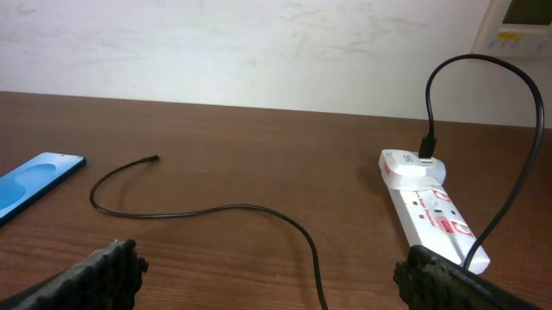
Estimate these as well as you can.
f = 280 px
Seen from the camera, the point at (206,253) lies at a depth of 0.287 m.
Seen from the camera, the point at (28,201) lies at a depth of 0.333 m.
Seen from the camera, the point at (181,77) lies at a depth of 0.597 m.
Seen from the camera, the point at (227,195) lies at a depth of 0.366 m.
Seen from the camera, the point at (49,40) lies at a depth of 0.574 m.
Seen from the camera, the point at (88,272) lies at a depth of 0.071 m.
